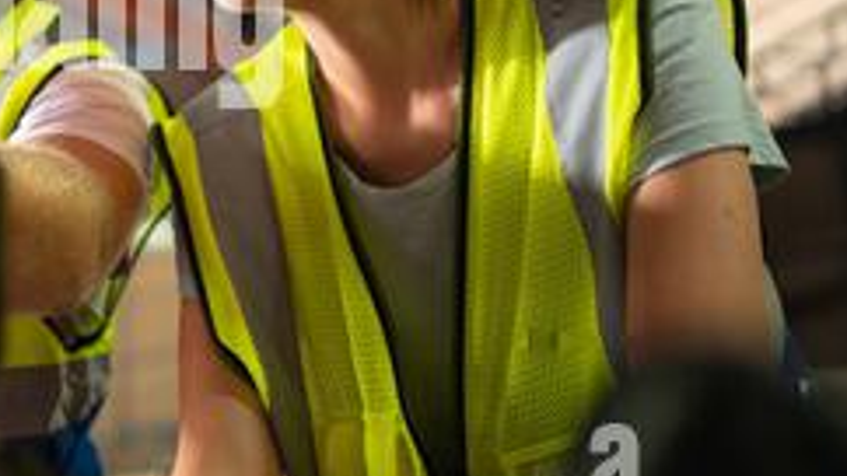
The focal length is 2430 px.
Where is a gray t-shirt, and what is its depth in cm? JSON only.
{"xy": [428, 201], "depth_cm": 161.1}
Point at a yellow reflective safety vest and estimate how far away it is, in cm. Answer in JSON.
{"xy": [505, 236], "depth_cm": 156.8}
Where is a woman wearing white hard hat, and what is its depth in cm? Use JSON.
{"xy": [407, 99], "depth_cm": 166.3}
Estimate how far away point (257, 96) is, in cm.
173.2
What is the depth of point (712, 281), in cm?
144.8
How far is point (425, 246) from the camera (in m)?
1.610
